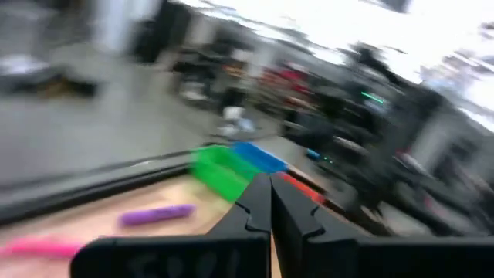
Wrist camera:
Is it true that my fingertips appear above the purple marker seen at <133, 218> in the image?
Yes.
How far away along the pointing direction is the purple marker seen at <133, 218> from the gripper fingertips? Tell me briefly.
15.8 centimeters or so.
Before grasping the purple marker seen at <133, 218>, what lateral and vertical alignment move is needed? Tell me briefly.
You'd go 15.4 centimeters to the left and 13.9 centimeters down.
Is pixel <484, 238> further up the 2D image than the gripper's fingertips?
No.
